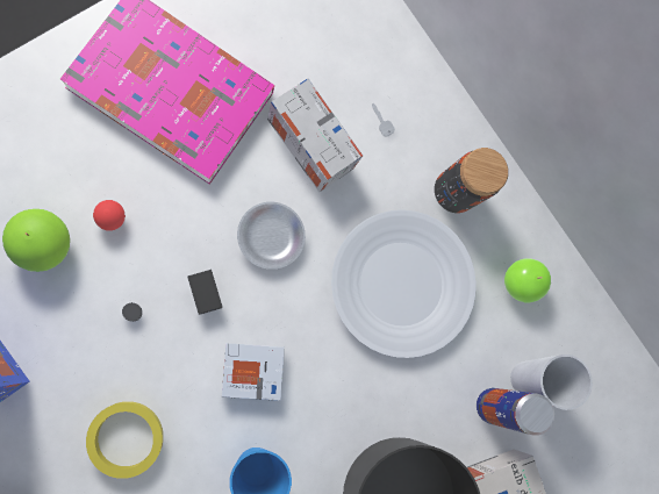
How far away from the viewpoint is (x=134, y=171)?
90.8 cm

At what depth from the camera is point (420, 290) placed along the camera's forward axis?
0.949 m

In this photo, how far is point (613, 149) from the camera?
0.819 meters

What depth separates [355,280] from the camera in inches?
36.64

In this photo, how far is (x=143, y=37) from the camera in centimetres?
91.0

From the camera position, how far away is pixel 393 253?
3.120 ft

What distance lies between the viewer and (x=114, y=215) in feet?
2.801

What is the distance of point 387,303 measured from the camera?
937mm

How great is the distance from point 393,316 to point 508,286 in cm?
17.4

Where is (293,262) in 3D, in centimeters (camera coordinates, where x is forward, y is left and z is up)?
(92.7, 5.3, -2.3)

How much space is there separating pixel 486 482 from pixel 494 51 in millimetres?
592

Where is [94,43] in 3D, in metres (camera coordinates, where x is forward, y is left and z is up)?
(0.897, 0.330, 0.284)
